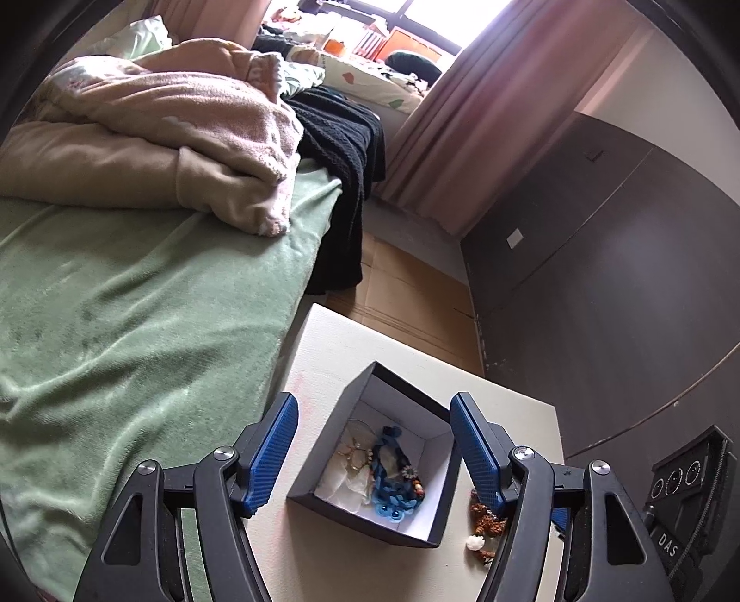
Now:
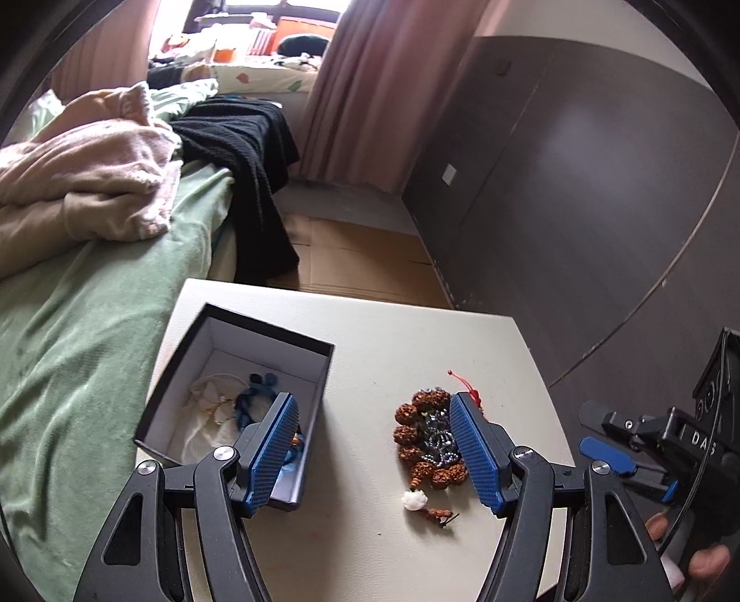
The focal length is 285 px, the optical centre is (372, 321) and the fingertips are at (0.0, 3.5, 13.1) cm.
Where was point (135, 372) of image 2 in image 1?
[253, 392]
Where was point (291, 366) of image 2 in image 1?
[410, 422]
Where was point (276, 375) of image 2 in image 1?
[400, 430]
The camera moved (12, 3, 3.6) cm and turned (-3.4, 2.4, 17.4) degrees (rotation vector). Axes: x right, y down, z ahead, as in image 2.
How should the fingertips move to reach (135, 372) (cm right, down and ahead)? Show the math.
Match in image 1: (253, 392)
Lens distortion: too large to triangulate
Estimated depth ~ 18.4 cm
Right of the camera ~ -20.9 cm
Down from the camera ~ 4.4 cm
From the fingertips = (right, down, depth) - fingertips = (-20.9, 4.4, 18.4) - (0.0, 3.5, 13.1) = (-20.9, 0.9, 5.3) cm
Would the fingertips close on that exact spot? no
